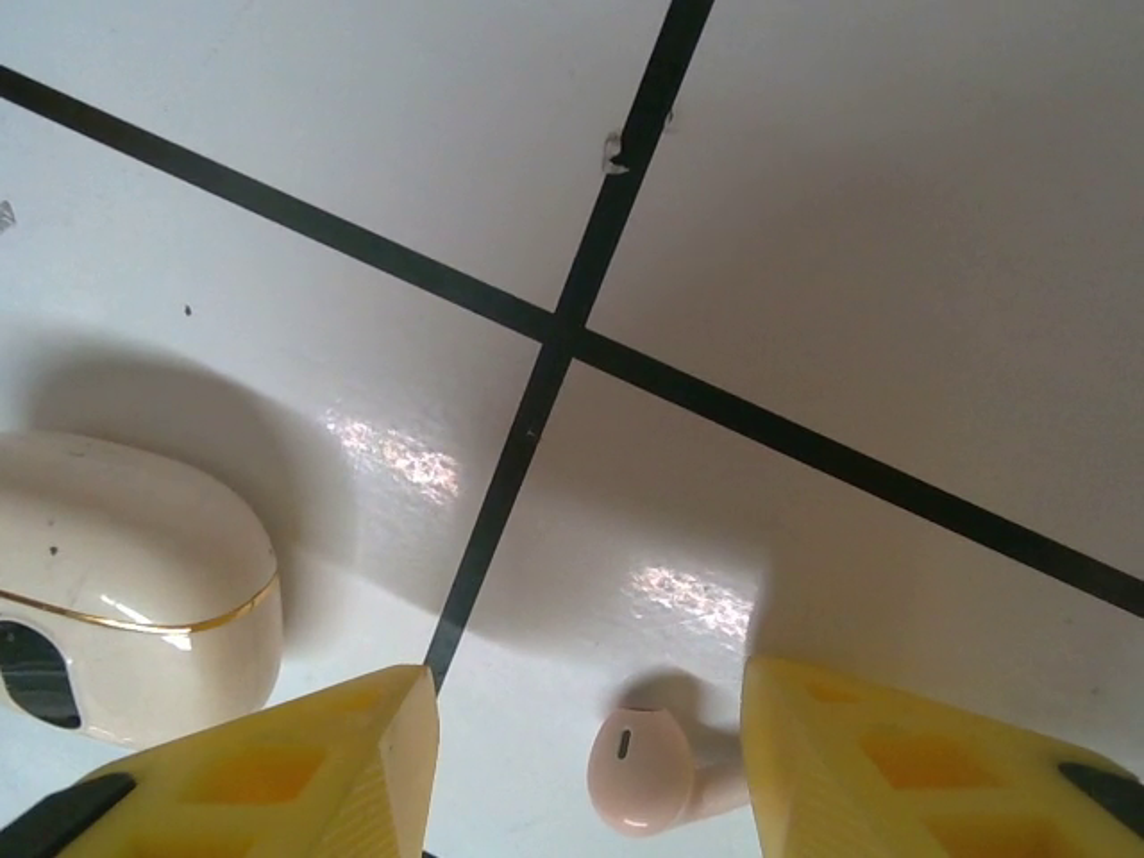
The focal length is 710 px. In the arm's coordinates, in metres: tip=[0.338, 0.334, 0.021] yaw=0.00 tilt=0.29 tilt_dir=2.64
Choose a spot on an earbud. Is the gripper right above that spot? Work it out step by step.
Earbud: at (649, 787)
Spot straight below the gripper: (599, 663)
Gap right in the image ≈ 0.008 m
Gap up in the image ≈ -0.015 m
Image right, in the arm's axes = (cos(yaw), sin(yaw)) = (cos(0.00), sin(0.00)) = (1.000, 0.000)
Image up, in the arm's axes = (-sin(yaw), cos(yaw)) = (0.000, 1.000)
Move = gap right × image right + gap up × image up = 0.008 × (1.000, 0.000) + (-0.015) × (0.000, 1.000) = (0.008, -0.015) m
Target = tip + move = (0.338, 0.334) + (0.008, -0.015) = (0.346, 0.319) m
Length of the move = √(0.008² + (-0.015)²) = 0.017 m
Lined up (within 0.02 m)? 0.017 < 0.02, so yes
